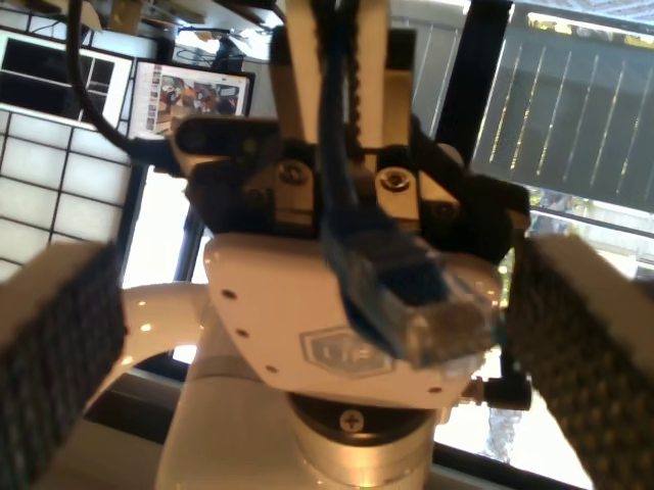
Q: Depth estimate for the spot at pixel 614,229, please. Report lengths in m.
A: 2.945 m
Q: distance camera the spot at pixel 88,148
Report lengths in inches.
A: 120.0 in
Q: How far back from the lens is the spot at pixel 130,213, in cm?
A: 303.0 cm
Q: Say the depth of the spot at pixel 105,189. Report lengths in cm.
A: 305.7 cm
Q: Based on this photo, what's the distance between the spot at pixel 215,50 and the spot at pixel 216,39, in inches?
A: 6.4 in
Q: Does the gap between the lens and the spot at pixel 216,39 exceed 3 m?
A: nope
